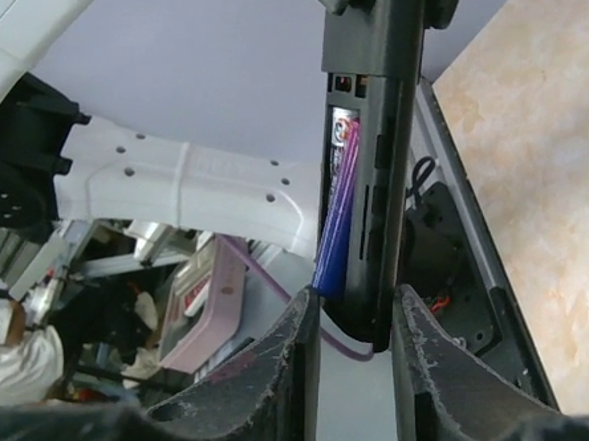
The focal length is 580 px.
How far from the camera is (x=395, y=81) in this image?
0.115 metres

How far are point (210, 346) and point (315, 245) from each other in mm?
522

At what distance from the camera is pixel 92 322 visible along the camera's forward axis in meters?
3.137

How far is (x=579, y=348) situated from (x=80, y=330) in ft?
9.905

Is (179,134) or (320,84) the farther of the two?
(179,134)

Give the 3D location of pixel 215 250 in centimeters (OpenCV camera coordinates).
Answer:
(-12.6, 5.0, 97.7)

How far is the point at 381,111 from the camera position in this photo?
0.382 feet

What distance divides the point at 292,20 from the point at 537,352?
466mm

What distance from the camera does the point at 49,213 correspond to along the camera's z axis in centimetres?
42.8

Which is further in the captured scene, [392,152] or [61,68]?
[61,68]

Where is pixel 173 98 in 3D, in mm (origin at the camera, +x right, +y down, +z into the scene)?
(-149, -154, 749)

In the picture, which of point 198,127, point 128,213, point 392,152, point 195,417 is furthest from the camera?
point 198,127

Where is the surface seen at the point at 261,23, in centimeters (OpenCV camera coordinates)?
(-3.6, -23.2, 68.1)

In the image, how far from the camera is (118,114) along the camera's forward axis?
0.764 meters

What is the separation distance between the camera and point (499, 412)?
0.069m

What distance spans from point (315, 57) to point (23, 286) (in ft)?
1.949

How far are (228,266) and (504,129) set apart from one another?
0.533 metres

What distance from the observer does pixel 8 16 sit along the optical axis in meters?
0.318

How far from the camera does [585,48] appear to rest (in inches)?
18.77

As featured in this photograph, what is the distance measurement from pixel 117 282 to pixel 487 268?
3089mm

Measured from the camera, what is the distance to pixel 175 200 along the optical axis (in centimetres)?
43.2

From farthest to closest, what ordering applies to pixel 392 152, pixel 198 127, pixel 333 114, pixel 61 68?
pixel 198 127 → pixel 61 68 → pixel 333 114 → pixel 392 152

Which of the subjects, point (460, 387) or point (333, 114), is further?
point (333, 114)
